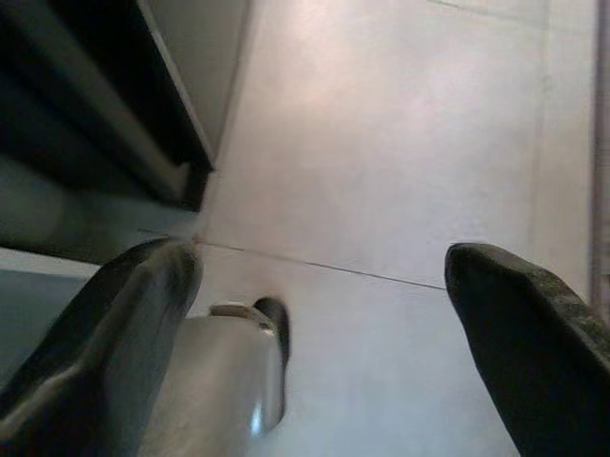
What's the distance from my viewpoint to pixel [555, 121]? Close to 0.678 m.
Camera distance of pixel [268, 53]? Estimated at 0.675 m.
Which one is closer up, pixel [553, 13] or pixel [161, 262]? Pixel [161, 262] is closest.
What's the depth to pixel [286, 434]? It's 0.569 m away.
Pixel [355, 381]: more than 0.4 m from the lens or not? yes
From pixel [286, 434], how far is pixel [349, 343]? Looks like 0.162 m.
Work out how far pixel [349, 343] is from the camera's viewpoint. I'd say 0.600 m.
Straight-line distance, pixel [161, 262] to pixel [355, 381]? ~0.572 m
